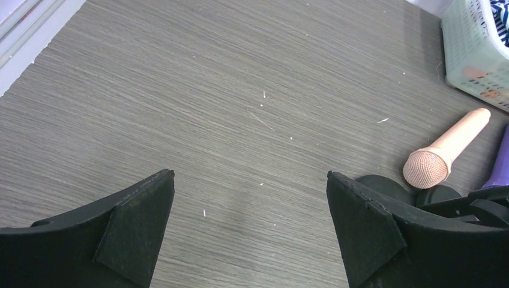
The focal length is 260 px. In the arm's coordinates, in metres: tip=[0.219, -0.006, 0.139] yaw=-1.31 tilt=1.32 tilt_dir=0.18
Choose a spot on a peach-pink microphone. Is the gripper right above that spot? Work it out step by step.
Peach-pink microphone: pixel (427, 168)
Going straight down, the gripper lands at: (212, 215)
Gap right in the image ~ 0.258 m
Gap up in the image ~ 0.062 m
Image right, in the arm's axes = (cos(yaw), sin(yaw)) = (cos(-1.31), sin(-1.31)) = (0.258, -0.966)
Image up, in the arm's axes = (-sin(yaw), cos(yaw)) = (0.966, 0.258)
Move = gap right * image right + gap up * image up = 0.258 * (0.258, -0.966) + 0.062 * (0.966, 0.258) = (0.126, -0.233) m
Target = tip + move = (0.219, -0.006) + (0.126, -0.233) = (0.345, -0.239) m
Distance to move = sqrt(0.126**2 + (-0.233)**2) = 0.265 m
Lined up (within 0.02 m)? 0.265 >= 0.02, so no
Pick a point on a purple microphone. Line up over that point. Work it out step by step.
Purple microphone: pixel (499, 179)
Going straight down, the gripper lands at: (212, 215)
Gap right in the image ~ 0.395 m
Gap up in the image ~ 0.061 m
Image right, in the arm's axes = (cos(yaw), sin(yaw)) = (cos(-1.31), sin(-1.31)) = (0.258, -0.966)
Image up, in the arm's axes = (-sin(yaw), cos(yaw)) = (0.966, 0.258)
Move = gap right * image right + gap up * image up = 0.395 * (0.258, -0.966) + 0.061 * (0.966, 0.258) = (0.161, -0.366) m
Target = tip + move = (0.219, -0.006) + (0.161, -0.366) = (0.380, -0.372) m
Distance to move = sqrt(0.161**2 + (-0.366)**2) = 0.400 m
Lined up before moving (within 0.02 m)? 0.400 >= 0.02, so no
